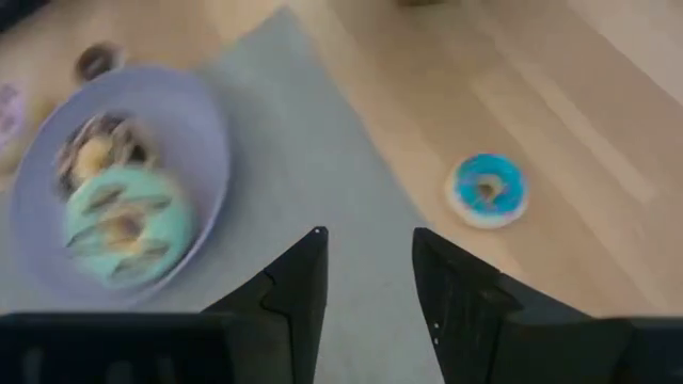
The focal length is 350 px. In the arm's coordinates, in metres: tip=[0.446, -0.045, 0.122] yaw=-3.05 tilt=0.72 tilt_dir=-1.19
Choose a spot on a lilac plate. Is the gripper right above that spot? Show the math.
Lilac plate: at (203, 139)
Going straight down, the gripper lands at: (404, 281)
Gap right in the image ≈ -0.155 m
Gap up in the image ≈ 0.114 m
Image right, in the arm's axes = (cos(yaw), sin(yaw)) = (cos(-3.05), sin(-3.05)) = (-0.996, -0.091)
Image up, in the arm's axes = (-sin(yaw), cos(yaw)) = (0.091, -0.996)
Move = gap right × image right + gap up × image up = -0.155 × (-0.996, -0.091) + 0.114 × (0.091, -0.996) = (0.165, -0.099) m
Goal = tip + move = (0.446, -0.045) + (0.165, -0.099) = (0.611, -0.144) m
Length of the move = √(0.165² + (-0.099)²) = 0.192 m
Lined up (within 0.02 m)? 0.192 ≥ 0.02, so no
